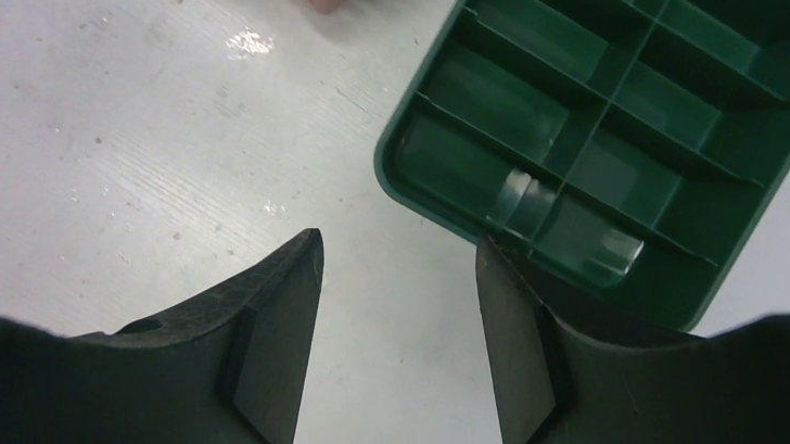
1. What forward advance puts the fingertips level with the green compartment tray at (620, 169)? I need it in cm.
16.7cm.
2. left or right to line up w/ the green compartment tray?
Right.
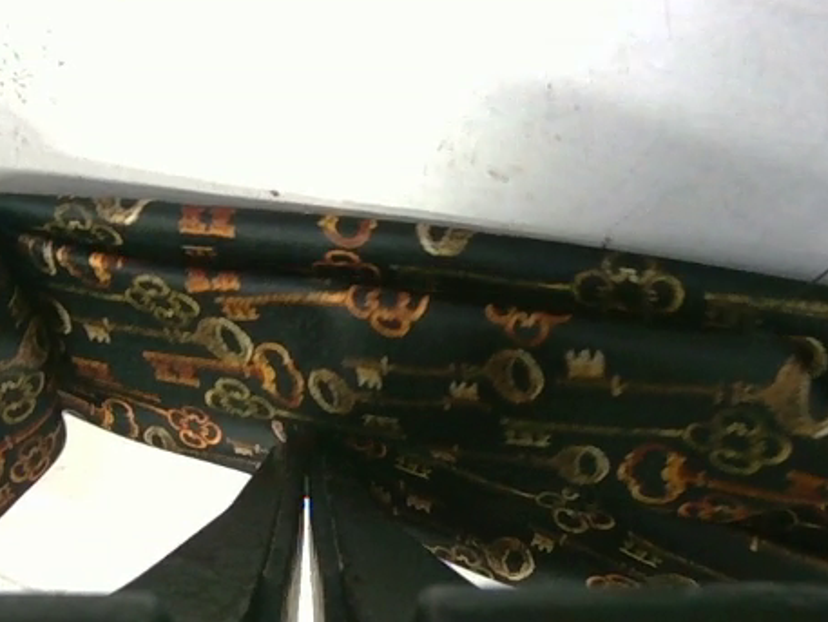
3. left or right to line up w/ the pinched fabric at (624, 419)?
Right.
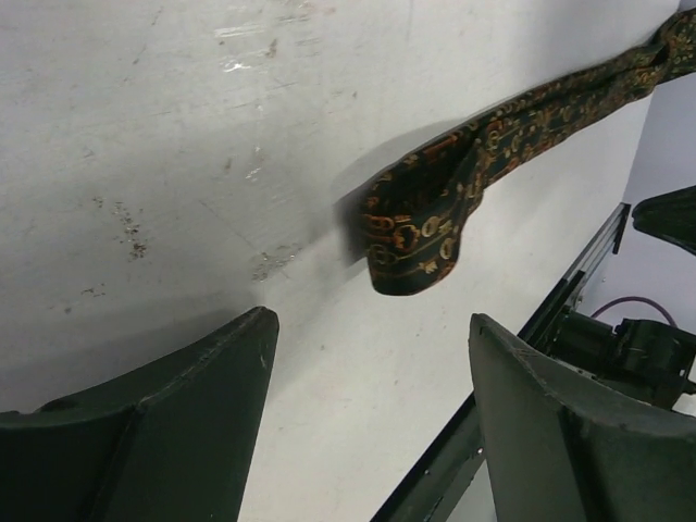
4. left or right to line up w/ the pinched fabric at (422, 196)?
Right.
